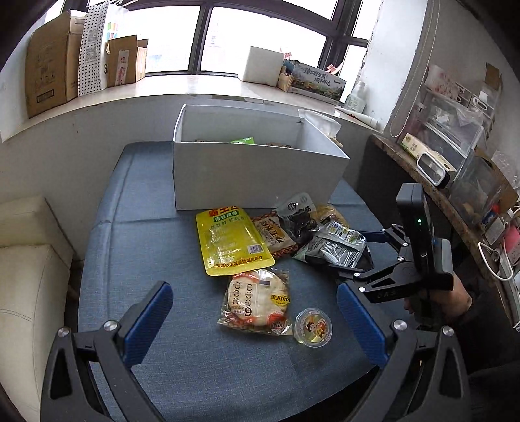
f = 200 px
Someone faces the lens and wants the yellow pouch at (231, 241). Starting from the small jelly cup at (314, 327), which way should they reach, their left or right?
right
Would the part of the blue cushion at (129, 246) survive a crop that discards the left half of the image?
no
